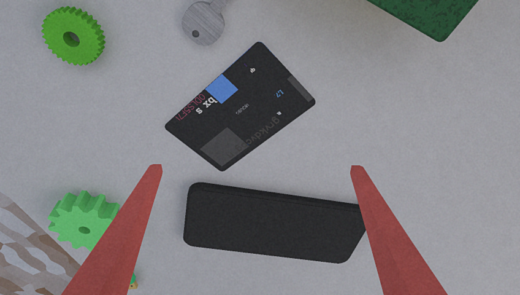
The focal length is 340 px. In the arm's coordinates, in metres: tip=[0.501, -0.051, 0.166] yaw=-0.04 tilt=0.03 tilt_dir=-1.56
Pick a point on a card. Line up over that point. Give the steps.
Card: at (241, 109)
Going straight down, the gripper lands at: (257, 76)
Gap right in the picture ≈ -0.010 m
Gap up in the picture ≈ -0.022 m
Picture right, in the arm's axes = (cos(yaw), sin(yaw)) = (cos(-0.04), sin(-0.04)) = (0.999, -0.040)
Picture up, in the arm's axes = (-sin(yaw), cos(yaw)) = (0.040, 0.999)
Move = gap right * picture right + gap up * picture up = -0.010 * (0.999, -0.040) + (-0.022) * (0.040, 0.999) = (-0.011, -0.022) m
Target = tip + move = (0.501, -0.051) + (-0.011, -0.022) = (0.490, -0.073) m
Length of the move = sqrt((-0.011)^2 + (-0.022)^2) = 0.025 m
Already lined up (within 0.02 m)? 0.025 >= 0.02, so no
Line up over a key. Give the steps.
Key: at (204, 21)
Going straight down, the gripper lands at: (257, 76)
Gap right in the picture ≈ -0.028 m
Gap up in the picture ≈ 0.032 m
Picture right, in the arm's axes = (cos(yaw), sin(yaw)) = (cos(-0.04), sin(-0.04)) = (0.999, -0.040)
Picture up, in the arm's axes = (-sin(yaw), cos(yaw)) = (0.040, 0.999)
Move = gap right * picture right + gap up * picture up = -0.028 * (0.999, -0.040) + 0.032 * (0.040, 0.999) = (-0.027, 0.033) m
Target = tip + move = (0.501, -0.051) + (-0.027, 0.033) = (0.474, -0.018) m
Length of the move = sqrt((-0.027)^2 + 0.033^2) = 0.043 m
Already lined up (within 0.02 m)? 0.043 >= 0.02, so no
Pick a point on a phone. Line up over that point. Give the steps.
Phone: at (271, 223)
Going straight down, the gripper lands at: (257, 76)
Gap right in the picture ≈ 0.012 m
Gap up in the picture ≈ -0.123 m
Picture right, in the arm's axes = (cos(yaw), sin(yaw)) = (cos(-0.04), sin(-0.04)) = (0.999, -0.040)
Picture up, in the arm's axes = (-sin(yaw), cos(yaw)) = (0.040, 0.999)
Move = gap right * picture right + gap up * picture up = 0.012 * (0.999, -0.040) + (-0.123) * (0.040, 0.999) = (0.007, -0.123) m
Target = tip + move = (0.501, -0.051) + (0.007, -0.123) = (0.508, -0.174) m
Length of the move = sqrt(0.007^2 + (-0.123)^2) = 0.123 m
Already lined up (within 0.02 m)? 0.123 >= 0.02, so no
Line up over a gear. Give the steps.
Gear: at (76, 25)
Going straight down, the gripper lands at: (257, 76)
Gap right in the picture ≈ -0.093 m
Gap up in the picture ≈ 0.031 m
Picture right, in the arm's axes = (cos(yaw), sin(yaw)) = (cos(-0.04), sin(-0.04)) = (0.999, -0.040)
Picture up, in the arm's axes = (-sin(yaw), cos(yaw)) = (0.040, 0.999)
Move = gap right * picture right + gap up * picture up = -0.093 * (0.999, -0.040) + 0.031 * (0.040, 0.999) = (-0.092, 0.035) m
Target = tip + move = (0.501, -0.051) + (-0.092, 0.035) = (0.409, -0.016) m
Length of the move = sqrt((-0.092)^2 + 0.035^2) = 0.098 m
Already lined up (within 0.02 m)? 0.098 >= 0.02, so no
